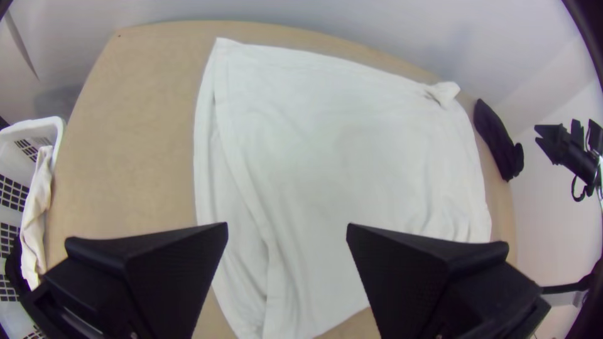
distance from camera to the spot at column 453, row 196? 33.8 cm
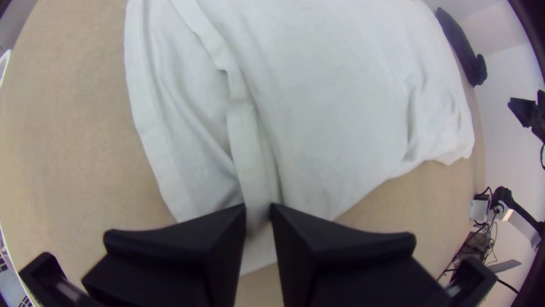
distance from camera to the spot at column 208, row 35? 12.6 cm
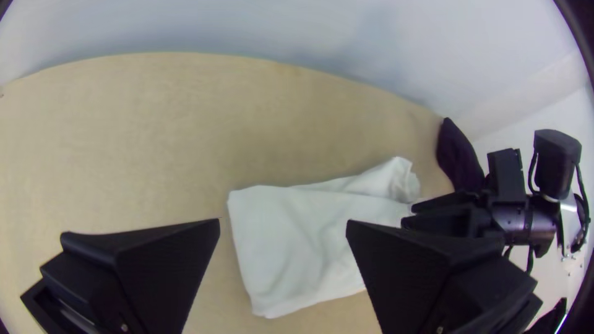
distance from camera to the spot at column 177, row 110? 22.2 cm
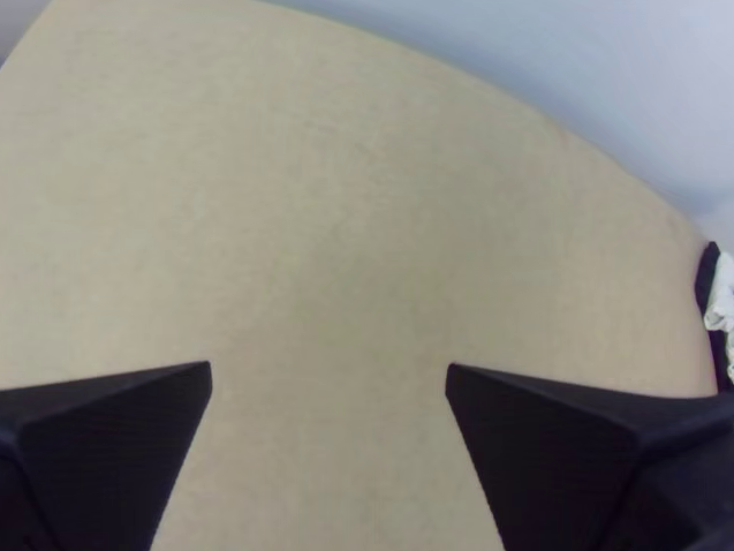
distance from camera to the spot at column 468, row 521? 27.3 cm
